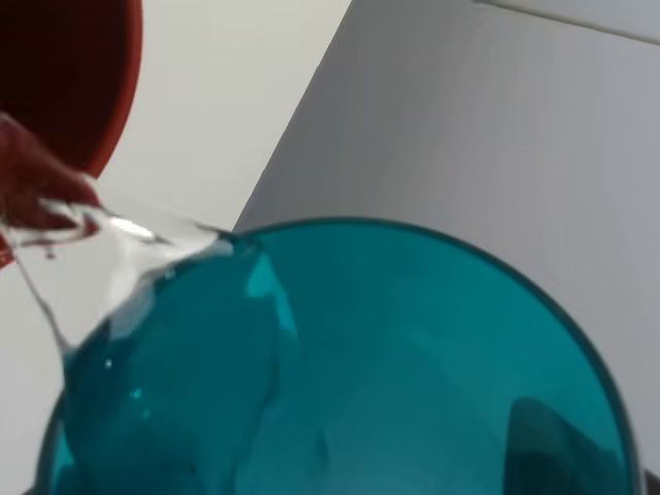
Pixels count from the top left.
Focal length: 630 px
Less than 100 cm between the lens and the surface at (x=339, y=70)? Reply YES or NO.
YES
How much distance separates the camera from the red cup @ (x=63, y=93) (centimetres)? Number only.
12.1
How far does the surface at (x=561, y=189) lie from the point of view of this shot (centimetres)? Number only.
39.3
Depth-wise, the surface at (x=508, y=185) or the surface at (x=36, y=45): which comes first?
surface at (x=36, y=45)
